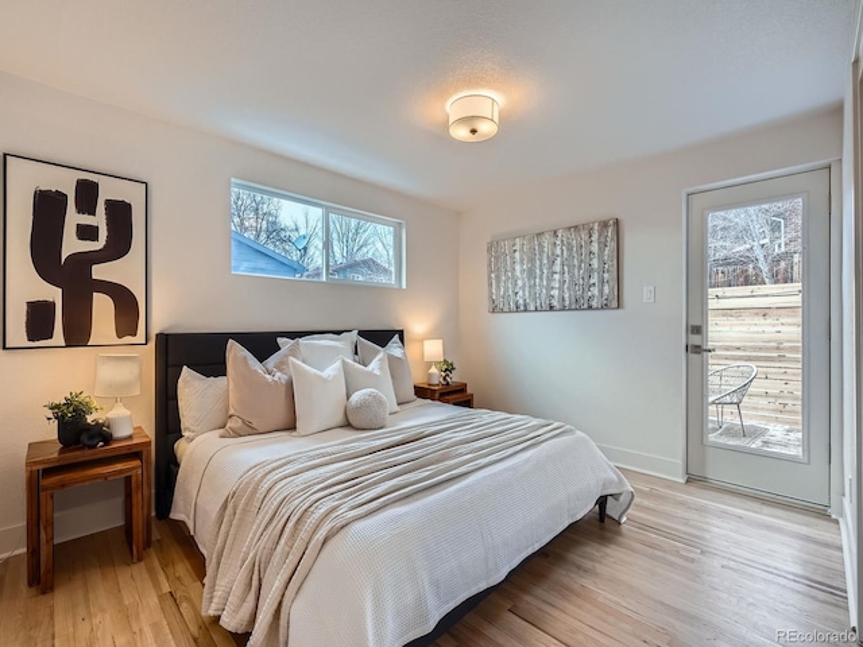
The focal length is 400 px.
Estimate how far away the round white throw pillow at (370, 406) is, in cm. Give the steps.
Edges: (345, 409), (389, 409)
Real size ≈ 25.9 cm
Size in pixels = 389 - 345 = 44 px
Distance from the camera = focal length × real size / size in pixels = 400 × 25.9 / 44 = 235.5 cm
